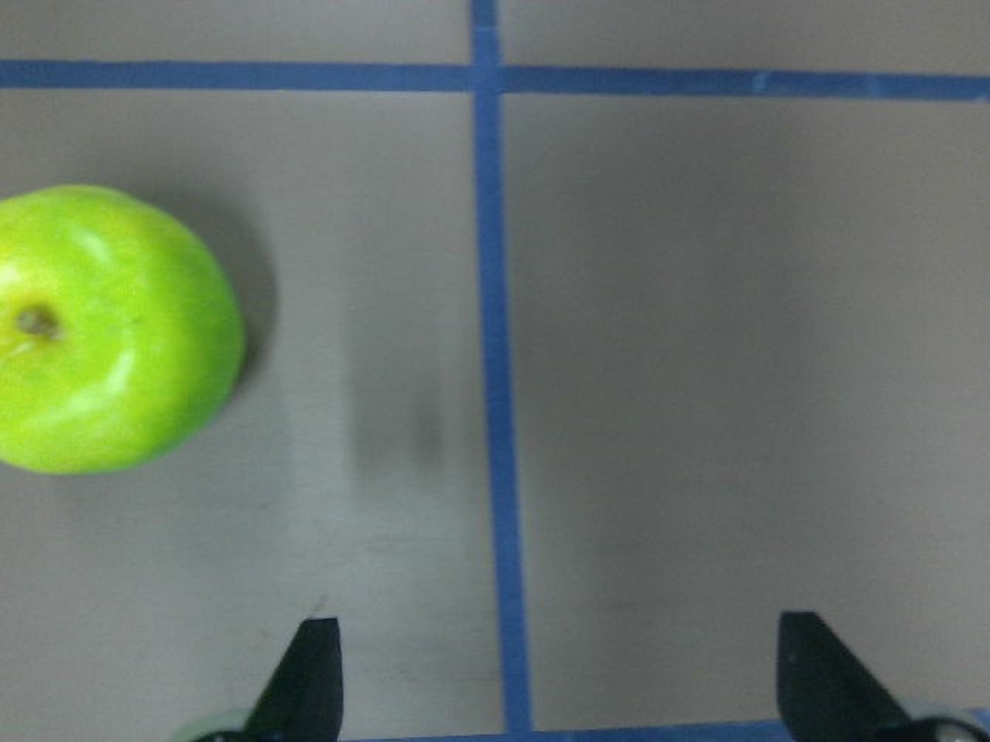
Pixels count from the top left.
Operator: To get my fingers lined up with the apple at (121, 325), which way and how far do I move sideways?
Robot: Left by 4.4 inches.
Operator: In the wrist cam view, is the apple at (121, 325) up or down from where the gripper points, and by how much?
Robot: Up by 2.6 inches.
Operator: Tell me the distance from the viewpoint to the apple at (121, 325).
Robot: Around 7.5 inches.
